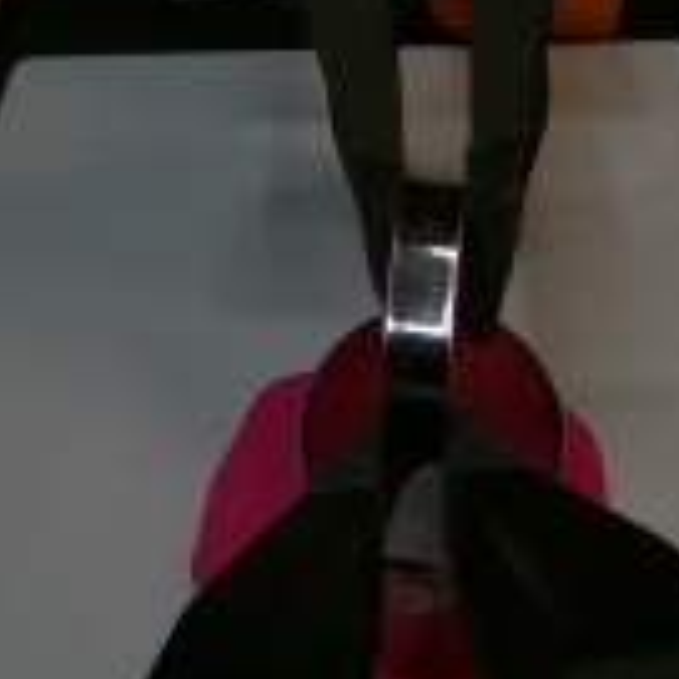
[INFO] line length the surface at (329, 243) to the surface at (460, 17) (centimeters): 10.2
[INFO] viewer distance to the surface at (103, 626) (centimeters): 18.6
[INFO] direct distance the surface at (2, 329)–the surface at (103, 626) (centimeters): 8.4
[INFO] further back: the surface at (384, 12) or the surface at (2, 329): surface at (2, 329)
